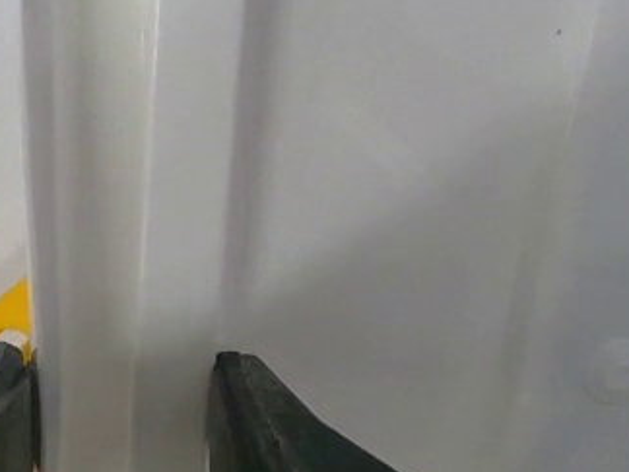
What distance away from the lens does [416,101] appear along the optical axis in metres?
0.15

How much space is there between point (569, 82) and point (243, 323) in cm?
6.9

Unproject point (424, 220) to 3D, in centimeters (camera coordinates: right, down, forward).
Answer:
(1.8, -0.3, 15.4)

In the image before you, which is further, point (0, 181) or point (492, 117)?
point (0, 181)

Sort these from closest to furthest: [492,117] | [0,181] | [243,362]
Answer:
[243,362] → [492,117] → [0,181]

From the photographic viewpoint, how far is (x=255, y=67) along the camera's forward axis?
0.14 metres

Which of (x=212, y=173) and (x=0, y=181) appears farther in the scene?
(x=0, y=181)

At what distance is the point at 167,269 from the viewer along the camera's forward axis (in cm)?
14.5

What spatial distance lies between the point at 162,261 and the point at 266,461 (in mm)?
60

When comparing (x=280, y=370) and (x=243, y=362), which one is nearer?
(x=243, y=362)

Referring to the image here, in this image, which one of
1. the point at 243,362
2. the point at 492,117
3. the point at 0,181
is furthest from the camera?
the point at 0,181

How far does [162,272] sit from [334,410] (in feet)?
0.14

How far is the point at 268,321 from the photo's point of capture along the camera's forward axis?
0.15 meters

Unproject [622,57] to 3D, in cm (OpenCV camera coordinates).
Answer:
(5.0, -3.0, 15.4)

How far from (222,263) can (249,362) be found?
22 millimetres

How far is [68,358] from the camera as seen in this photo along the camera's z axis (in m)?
0.14

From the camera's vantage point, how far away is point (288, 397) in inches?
4.53

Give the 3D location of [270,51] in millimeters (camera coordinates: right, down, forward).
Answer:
(-8, -30, 140)

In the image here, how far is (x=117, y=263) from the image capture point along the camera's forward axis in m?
0.14

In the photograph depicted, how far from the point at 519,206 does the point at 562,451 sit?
0.05 meters

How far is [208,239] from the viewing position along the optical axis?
0.476ft

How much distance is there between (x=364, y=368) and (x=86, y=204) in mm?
59

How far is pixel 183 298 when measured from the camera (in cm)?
14.7
